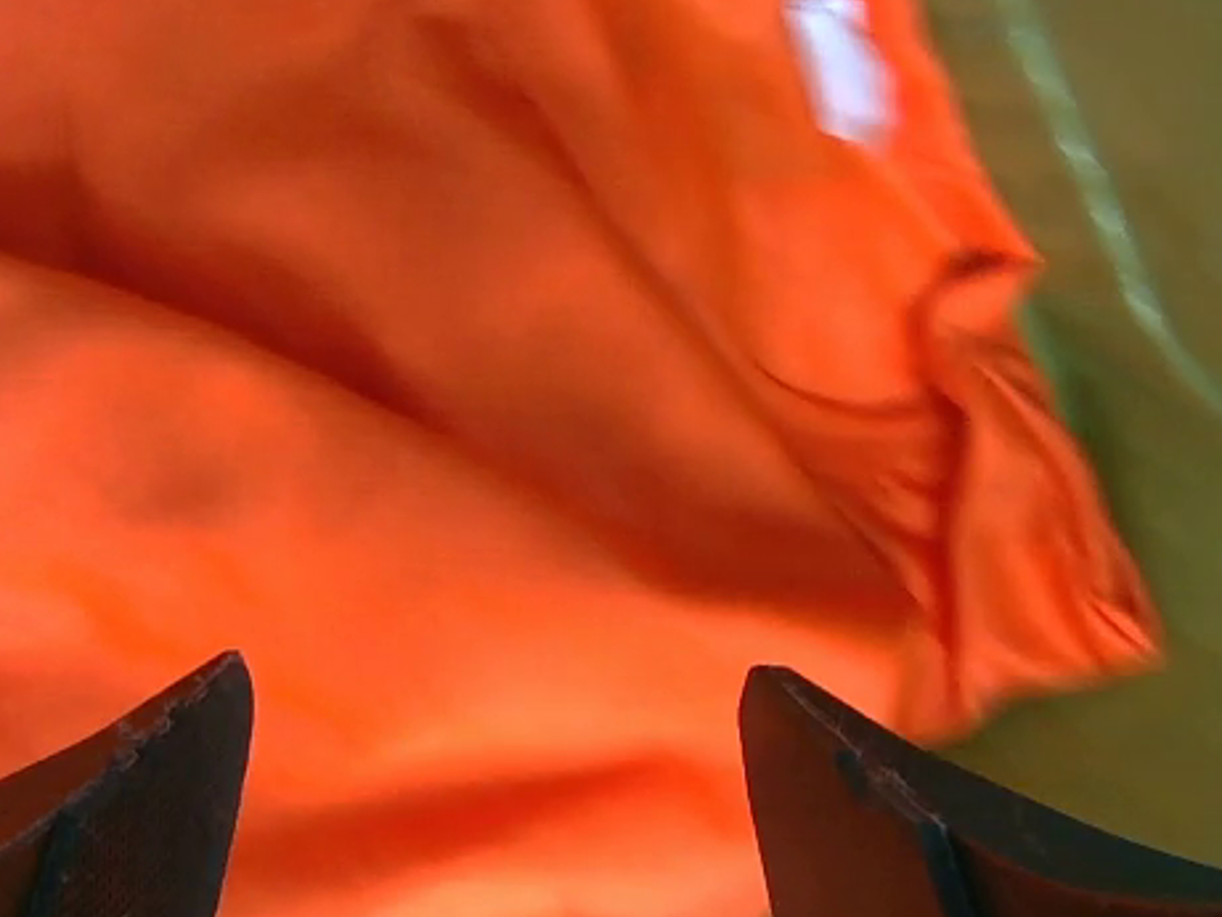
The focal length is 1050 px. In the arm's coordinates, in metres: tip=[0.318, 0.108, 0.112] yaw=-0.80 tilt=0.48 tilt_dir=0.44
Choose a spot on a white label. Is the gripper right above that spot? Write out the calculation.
White label: pixel (846, 70)
Going straight down, the gripper lands at: (478, 599)
Offset right in the picture ~ 0.070 m
Offset up in the picture ~ 0.081 m
Picture right, in the arm's axes = (cos(yaw), sin(yaw)) = (cos(-0.80), sin(-0.80)) = (0.697, -0.717)
Picture up, in the arm's axes = (-sin(yaw), cos(yaw)) = (0.717, 0.697)
Move = offset right * picture right + offset up * picture up = 0.070 * (0.697, -0.717) + 0.081 * (0.717, 0.697) = (0.107, 0.006) m
Target = tip + move = (0.318, 0.108) + (0.107, 0.006) = (0.425, 0.114) m
Length of the move = sqrt(0.107**2 + 0.006**2) = 0.107 m
Lined up (within 0.02 m)? 0.107 >= 0.02, so no
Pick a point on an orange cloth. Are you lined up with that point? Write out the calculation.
Orange cloth: pixel (393, 303)
Going straight down, the gripper lands at: (478, 599)
Offset right in the picture ~ -0.011 m
Offset up in the picture ~ 0.044 m
Picture right, in the arm's axes = (cos(yaw), sin(yaw)) = (cos(-0.80), sin(-0.80)) = (0.697, -0.717)
Picture up, in the arm's axes = (-sin(yaw), cos(yaw)) = (0.717, 0.697)
Move = offset right * picture right + offset up * picture up = -0.011 * (0.697, -0.717) + 0.044 * (0.717, 0.697) = (0.024, 0.039) m
Target = tip + move = (0.318, 0.108) + (0.024, 0.039) = (0.342, 0.147) m
Length of the move = sqrt(0.024**2 + 0.039**2) = 0.046 m
Lined up (within 0.02 m)? 0.046 >= 0.02, so no
